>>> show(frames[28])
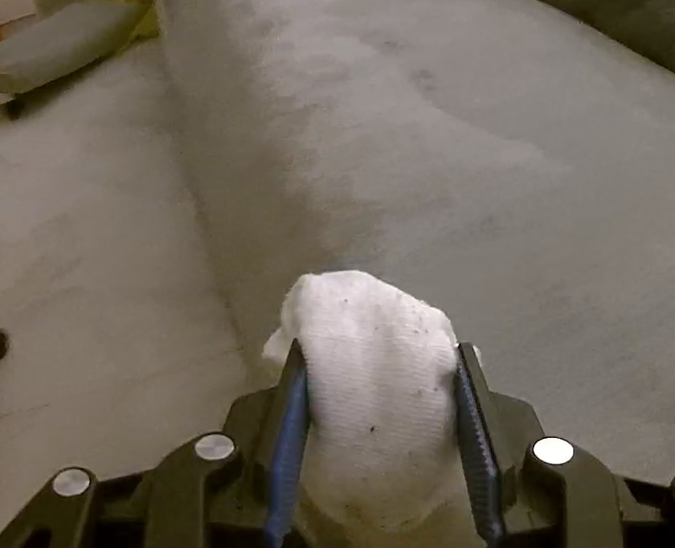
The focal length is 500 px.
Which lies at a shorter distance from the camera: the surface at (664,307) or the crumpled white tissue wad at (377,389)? crumpled white tissue wad at (377,389)
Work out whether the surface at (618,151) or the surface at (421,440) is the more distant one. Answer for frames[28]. surface at (618,151)
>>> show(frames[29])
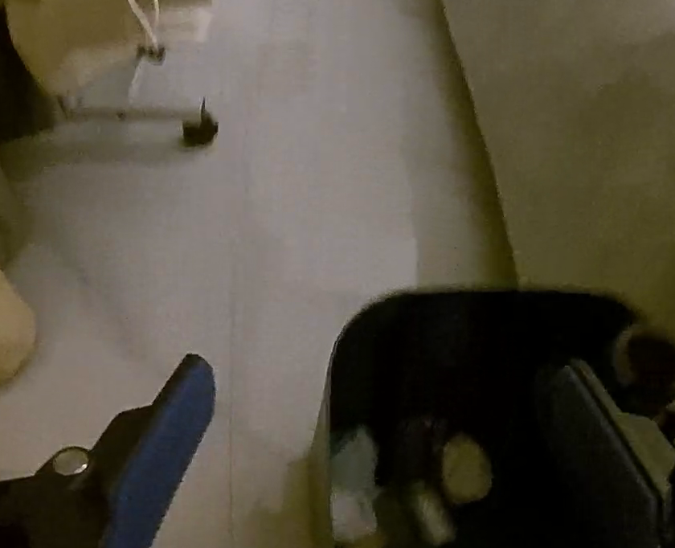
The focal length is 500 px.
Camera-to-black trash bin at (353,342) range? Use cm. 26.1
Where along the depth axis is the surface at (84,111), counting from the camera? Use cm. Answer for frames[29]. 57.9
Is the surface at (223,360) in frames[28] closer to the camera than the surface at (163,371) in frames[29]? no
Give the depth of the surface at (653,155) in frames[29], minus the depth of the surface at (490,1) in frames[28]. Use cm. -6.8
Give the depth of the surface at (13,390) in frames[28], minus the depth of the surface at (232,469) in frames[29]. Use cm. 11.6
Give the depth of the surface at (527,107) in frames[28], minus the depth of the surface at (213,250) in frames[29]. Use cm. -30.5
